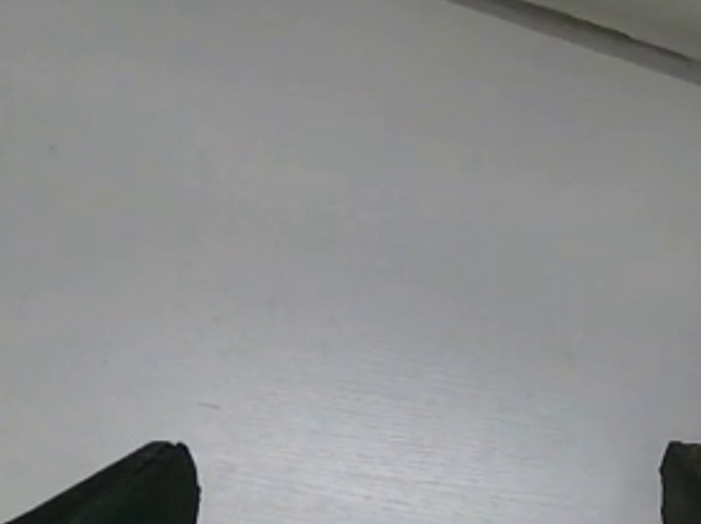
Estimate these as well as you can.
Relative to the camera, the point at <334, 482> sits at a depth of 48.3 centimeters.
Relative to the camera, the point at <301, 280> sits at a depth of 51.6 centimeters.
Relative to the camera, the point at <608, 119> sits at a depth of 61.7 centimeters.
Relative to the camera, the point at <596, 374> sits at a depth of 55.0 centimeters.
